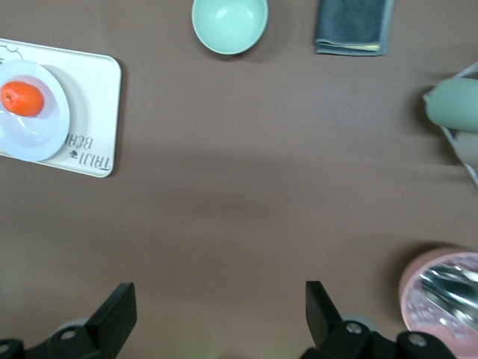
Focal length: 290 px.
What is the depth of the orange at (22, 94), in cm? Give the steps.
True span: about 6.9 cm
Opposite edges: (16, 113), (26, 83)
Apparent span = sqrt((26 - 16)^2 + (113 - 83)^2) = 32 px
Depth = focal length * true span / apparent span = 290 * 6.9 / 32 = 62.5 cm
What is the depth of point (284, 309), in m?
0.643
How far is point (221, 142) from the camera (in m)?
0.604
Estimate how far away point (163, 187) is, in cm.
64.6
